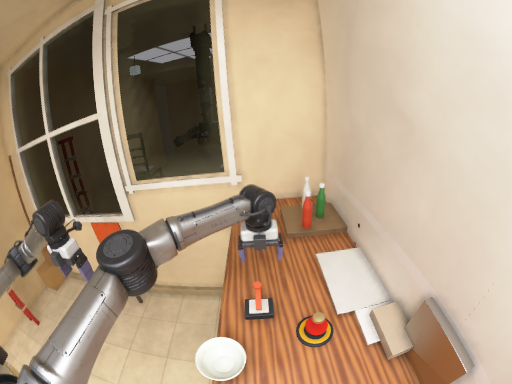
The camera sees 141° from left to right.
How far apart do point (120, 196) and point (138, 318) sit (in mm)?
1072

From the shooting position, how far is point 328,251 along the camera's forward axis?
2.711ft

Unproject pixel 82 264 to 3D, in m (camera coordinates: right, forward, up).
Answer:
(-0.441, 0.378, -0.184)

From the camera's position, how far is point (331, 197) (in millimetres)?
1143

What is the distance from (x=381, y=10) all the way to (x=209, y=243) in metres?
1.608

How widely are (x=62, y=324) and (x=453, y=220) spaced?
2.407 ft

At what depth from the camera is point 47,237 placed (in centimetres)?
31.1

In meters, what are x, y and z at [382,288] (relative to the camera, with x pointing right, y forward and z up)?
(0.441, 0.580, -0.337)

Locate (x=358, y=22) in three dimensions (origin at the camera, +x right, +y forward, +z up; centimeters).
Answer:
(37.8, 52.3, 62.6)

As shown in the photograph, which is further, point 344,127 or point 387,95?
point 344,127

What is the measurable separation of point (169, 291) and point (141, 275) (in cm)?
166.9

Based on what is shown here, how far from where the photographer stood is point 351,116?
0.778 m

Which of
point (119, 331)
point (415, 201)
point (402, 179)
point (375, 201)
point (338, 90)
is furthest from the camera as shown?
point (119, 331)

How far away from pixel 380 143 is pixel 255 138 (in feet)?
2.393

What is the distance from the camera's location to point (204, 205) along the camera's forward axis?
134.4 cm

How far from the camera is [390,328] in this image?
1.347 feet

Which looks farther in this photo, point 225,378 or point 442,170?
point 225,378

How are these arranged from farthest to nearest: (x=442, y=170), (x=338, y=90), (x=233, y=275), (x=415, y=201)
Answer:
(x=338, y=90)
(x=233, y=275)
(x=415, y=201)
(x=442, y=170)

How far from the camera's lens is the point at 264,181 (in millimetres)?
1284

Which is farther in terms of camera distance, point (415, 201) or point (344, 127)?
point (344, 127)

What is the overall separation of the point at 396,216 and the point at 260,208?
425 mm

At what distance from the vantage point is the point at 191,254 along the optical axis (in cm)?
151.6

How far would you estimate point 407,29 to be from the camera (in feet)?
1.040
